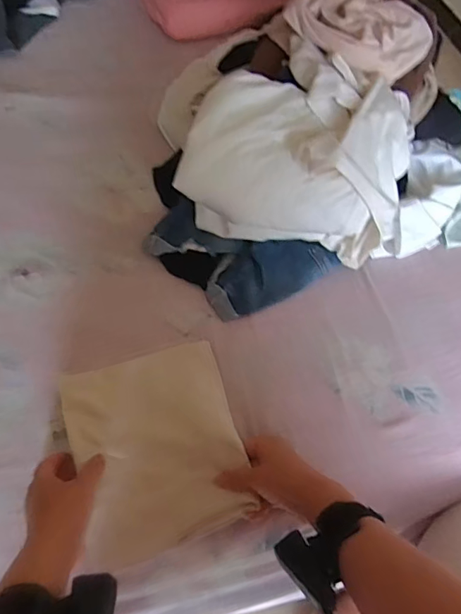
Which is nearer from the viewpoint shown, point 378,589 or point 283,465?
point 378,589

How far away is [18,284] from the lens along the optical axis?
2.236 feet

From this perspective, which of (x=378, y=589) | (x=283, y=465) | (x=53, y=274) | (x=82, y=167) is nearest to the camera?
(x=378, y=589)

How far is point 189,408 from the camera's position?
0.58 metres

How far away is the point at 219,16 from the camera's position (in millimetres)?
946

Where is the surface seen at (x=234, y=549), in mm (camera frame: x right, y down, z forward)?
(5, 291, 572)

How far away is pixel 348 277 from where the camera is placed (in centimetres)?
70.0

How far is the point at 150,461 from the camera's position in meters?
0.56

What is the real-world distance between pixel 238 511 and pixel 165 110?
66.4cm

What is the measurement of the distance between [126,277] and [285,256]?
23.4 centimetres

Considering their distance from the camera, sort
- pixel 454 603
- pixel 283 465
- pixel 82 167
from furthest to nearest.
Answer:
pixel 82 167
pixel 283 465
pixel 454 603

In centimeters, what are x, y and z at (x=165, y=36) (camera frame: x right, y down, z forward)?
(-13.3, -55.4, 97.6)

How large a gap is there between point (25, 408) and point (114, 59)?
69.5 cm

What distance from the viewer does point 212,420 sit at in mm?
579

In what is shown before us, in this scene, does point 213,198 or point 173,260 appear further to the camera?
point 173,260

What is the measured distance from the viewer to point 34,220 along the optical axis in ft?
2.44

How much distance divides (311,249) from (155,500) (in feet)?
1.32

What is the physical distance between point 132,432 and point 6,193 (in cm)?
45.6

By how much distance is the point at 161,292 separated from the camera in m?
0.69

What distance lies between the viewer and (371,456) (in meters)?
0.60

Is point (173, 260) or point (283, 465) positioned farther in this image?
point (173, 260)

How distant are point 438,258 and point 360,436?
0.32m

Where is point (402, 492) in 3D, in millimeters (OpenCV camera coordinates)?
(214, 231, 594)
